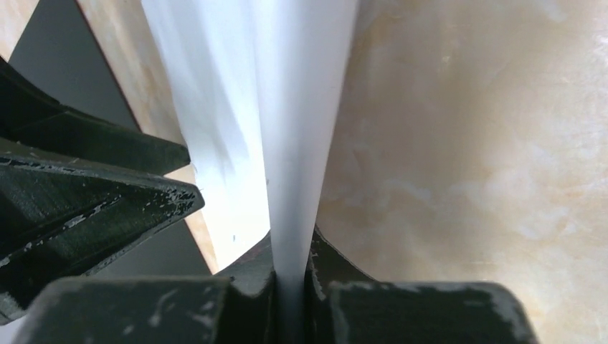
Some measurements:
Looking at this photo, would you say the surface at <14, 219> is nearer to the camera than the surface at <149, 160>? Answer yes or no.
=> Yes
Tell me the distance from the viewpoint to the surface at <580, 311>.
=> 4.6 in
Measured from the camera, is the surface at <401, 277> farther than the surface at <550, 67>? Answer yes or no.
=> Yes
What's the spatial distance between the surface at <59, 276> and the surface at <401, 277>?
=> 6.1 in
Depth estimate for the surface at <59, 276>, please.
=> 5.1 in
